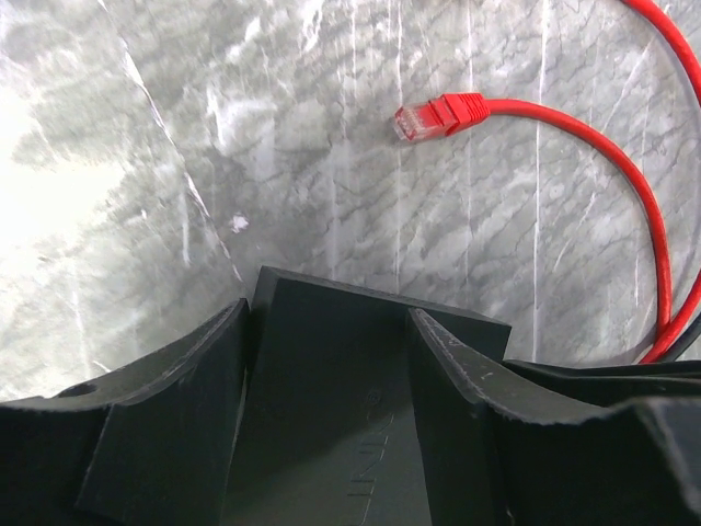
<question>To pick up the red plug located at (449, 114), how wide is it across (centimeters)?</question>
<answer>1.5 cm</answer>
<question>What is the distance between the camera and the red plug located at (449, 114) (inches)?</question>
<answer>6.7 in</answer>
